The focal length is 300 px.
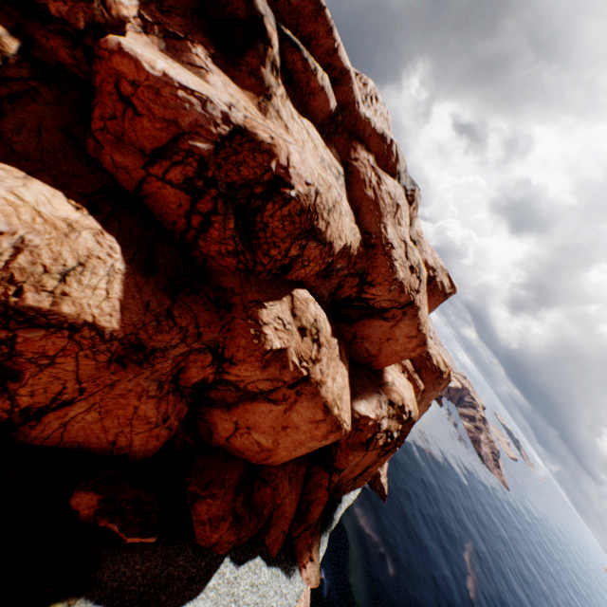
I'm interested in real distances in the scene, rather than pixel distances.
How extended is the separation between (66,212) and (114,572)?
20744 mm

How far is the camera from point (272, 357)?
2139 centimetres

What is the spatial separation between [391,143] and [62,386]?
33.7 metres

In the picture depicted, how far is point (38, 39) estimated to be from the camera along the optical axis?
1566 centimetres

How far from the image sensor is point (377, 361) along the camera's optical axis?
36.3 metres

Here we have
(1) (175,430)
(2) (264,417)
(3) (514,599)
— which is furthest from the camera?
(3) (514,599)

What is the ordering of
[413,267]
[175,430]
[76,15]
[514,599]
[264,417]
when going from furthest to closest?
[514,599]
[413,267]
[264,417]
[175,430]
[76,15]

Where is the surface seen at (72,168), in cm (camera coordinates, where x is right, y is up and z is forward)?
(-1171, 685, 1539)

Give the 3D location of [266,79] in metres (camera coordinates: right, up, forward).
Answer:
(-2.62, 16.12, 21.81)

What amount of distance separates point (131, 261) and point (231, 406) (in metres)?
14.0

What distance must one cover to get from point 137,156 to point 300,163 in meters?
9.57

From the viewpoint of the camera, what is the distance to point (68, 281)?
12.6 meters

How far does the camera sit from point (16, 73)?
581 inches

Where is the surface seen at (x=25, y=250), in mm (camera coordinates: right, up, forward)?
(-10669, 2018, 11633)

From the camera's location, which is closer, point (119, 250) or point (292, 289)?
point (119, 250)

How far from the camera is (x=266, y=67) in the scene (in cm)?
2189

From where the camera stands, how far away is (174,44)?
18953 mm

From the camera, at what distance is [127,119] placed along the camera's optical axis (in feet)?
53.7

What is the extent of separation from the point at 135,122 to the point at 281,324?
14564mm

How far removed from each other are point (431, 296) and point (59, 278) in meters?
38.8

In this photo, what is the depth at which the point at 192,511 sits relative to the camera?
2277cm

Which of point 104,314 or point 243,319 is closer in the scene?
point 104,314

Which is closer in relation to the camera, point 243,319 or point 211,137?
point 211,137
